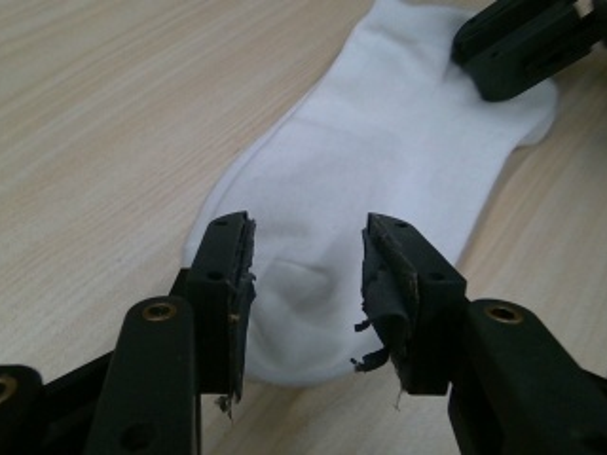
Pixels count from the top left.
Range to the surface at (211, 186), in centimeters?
Close to 15.0 cm.
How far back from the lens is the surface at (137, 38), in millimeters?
The surface at (137, 38) sits about 183 mm away.
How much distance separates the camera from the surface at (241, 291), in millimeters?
Close to 77 mm.
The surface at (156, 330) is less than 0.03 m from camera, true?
no
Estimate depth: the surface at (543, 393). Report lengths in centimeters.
I'd say 5.4 cm.
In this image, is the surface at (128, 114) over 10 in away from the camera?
no
